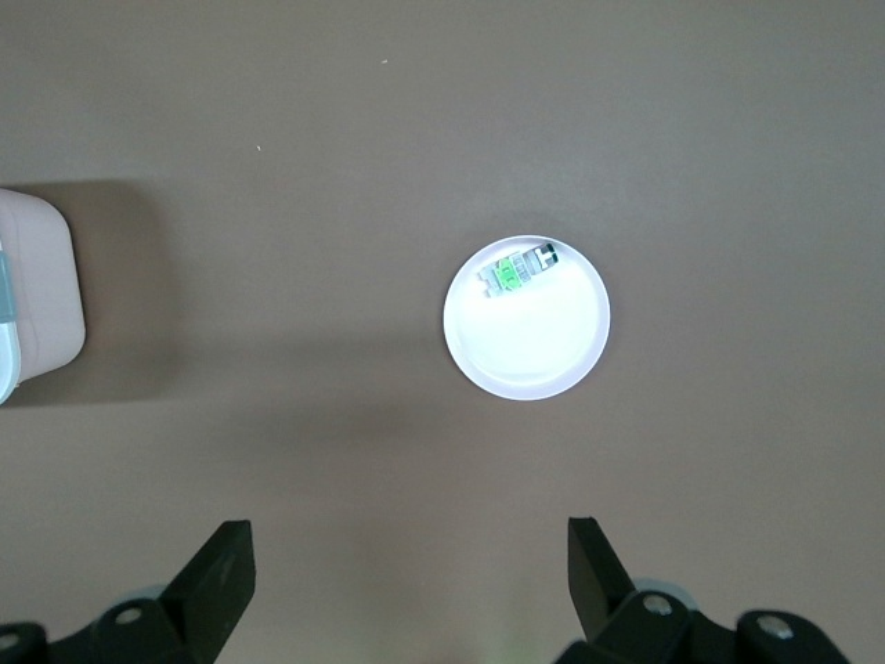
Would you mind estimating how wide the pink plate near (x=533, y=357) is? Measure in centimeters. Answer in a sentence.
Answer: My estimate is 18.5 centimeters.
